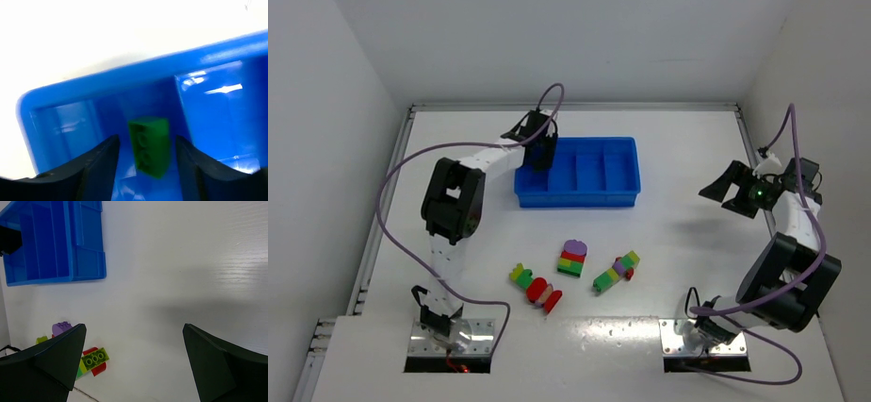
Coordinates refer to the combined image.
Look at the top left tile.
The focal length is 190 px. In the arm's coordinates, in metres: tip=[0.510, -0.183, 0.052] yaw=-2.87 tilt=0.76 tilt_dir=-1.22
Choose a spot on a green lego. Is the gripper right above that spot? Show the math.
Green lego: at (149, 146)
Where the gripper would land: (146, 138)
Gap right in the picture ≈ 0.003 m
Gap up in the picture ≈ -0.003 m
Picture right, in the arm's axes = (cos(yaw), sin(yaw)) = (cos(-2.87), sin(-2.87)) = (-0.963, -0.268)
Picture up, in the arm's axes = (-sin(yaw), cos(yaw)) = (0.268, -0.963)
Move = gap right × picture right + gap up × picture up = 0.003 × (-0.963, -0.268) + (-0.003) × (0.268, -0.963) = (-0.004, 0.002) m
New position = tip + move = (0.510, -0.183) + (-0.004, 0.002) = (0.506, -0.181) m
Length of the move = √((-0.004)² + 0.002²) = 0.004 m
Lined up (within 0.02 m)? 0.004 < 0.02, so yes
